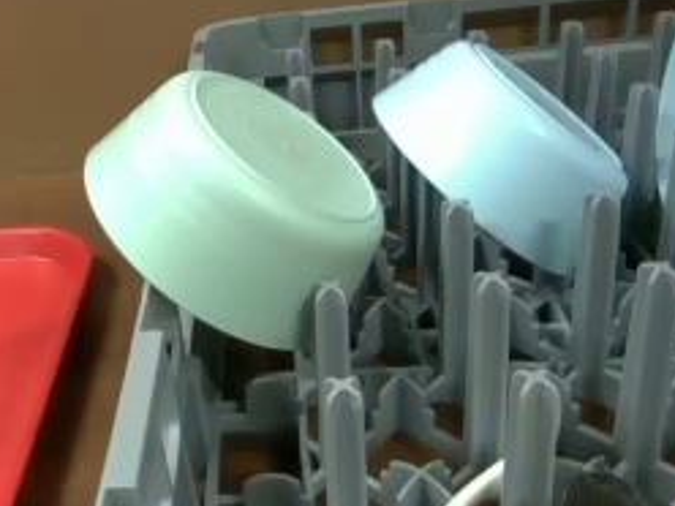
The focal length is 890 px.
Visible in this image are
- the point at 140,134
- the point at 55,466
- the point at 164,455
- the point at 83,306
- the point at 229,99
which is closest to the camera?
the point at 164,455

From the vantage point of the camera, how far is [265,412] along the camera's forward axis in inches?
14.55

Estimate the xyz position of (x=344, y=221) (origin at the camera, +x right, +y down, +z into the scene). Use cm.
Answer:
(0.1, -1.1, 31.2)

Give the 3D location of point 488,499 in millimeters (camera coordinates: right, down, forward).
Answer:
(46, 78, 305)

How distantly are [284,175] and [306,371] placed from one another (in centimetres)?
9.4

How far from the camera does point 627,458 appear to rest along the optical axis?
1.128ft

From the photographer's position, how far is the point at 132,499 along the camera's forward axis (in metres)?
0.221

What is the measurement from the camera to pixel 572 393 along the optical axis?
0.391 meters

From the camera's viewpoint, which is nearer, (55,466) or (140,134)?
(140,134)

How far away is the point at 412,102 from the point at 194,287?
0.151m

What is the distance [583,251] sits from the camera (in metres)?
0.373

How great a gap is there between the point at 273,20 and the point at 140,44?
0.303 feet

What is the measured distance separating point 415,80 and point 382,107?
0.019 metres

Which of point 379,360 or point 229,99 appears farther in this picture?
point 379,360

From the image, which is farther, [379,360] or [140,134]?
[379,360]

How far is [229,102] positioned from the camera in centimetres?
32.8

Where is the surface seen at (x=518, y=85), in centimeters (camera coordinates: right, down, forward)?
(7.7, -7.5, 41.2)

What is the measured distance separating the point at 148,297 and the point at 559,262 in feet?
0.612

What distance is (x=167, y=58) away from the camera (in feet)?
1.938

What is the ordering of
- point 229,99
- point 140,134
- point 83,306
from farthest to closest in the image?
1. point 83,306
2. point 229,99
3. point 140,134

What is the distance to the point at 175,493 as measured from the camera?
0.901 feet

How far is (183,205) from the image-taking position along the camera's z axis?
0.291 metres

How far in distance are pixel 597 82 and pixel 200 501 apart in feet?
1.016
